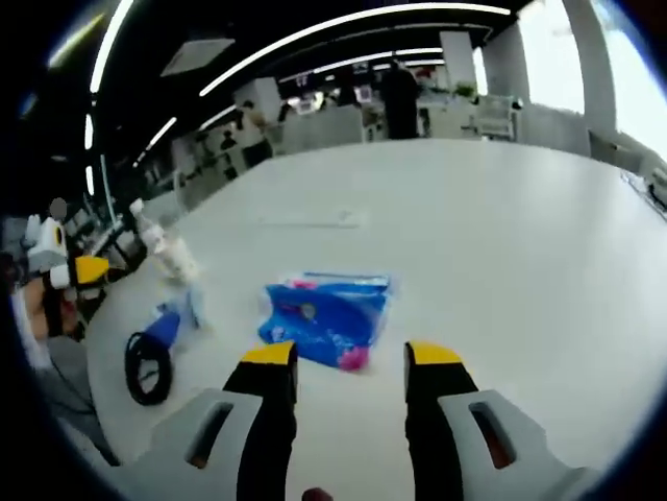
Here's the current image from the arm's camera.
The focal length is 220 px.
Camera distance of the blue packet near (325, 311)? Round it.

The blue packet near (325, 311) sits about 8 in away.

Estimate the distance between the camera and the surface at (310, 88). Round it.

The camera is 114 in from the surface at (310, 88).

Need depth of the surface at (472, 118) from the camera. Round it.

It's 86 in away.

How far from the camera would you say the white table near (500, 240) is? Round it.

Around 10 in.

